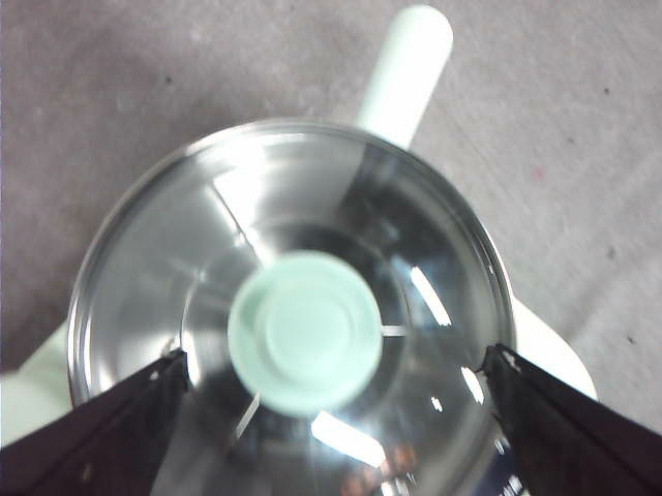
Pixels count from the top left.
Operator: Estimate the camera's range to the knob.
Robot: 0.127 metres
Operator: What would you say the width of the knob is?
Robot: 0.048 metres
